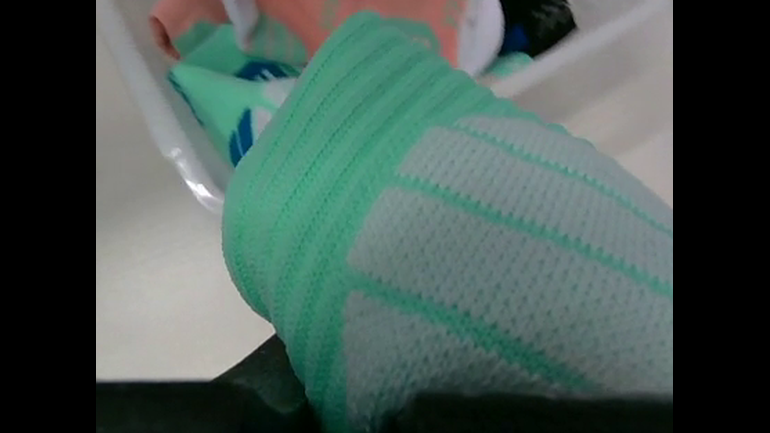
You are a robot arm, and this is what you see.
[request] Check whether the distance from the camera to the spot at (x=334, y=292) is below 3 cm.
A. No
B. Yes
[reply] A
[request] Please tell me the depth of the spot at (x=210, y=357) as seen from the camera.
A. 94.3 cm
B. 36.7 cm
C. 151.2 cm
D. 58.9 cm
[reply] B
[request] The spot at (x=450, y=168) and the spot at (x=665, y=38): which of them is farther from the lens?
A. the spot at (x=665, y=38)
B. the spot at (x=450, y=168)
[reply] A
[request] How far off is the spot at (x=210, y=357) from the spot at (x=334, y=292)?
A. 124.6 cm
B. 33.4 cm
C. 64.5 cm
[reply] B
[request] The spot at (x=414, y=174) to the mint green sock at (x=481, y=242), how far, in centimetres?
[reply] 1.1 cm.
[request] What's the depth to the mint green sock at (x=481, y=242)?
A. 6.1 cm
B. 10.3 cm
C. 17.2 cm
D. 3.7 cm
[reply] A
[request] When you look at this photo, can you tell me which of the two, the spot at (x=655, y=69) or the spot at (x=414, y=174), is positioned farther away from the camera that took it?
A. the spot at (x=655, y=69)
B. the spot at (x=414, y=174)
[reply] A
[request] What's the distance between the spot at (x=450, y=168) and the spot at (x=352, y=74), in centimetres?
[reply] 1.9 cm.
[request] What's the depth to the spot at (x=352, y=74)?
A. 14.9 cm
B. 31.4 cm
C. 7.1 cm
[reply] C
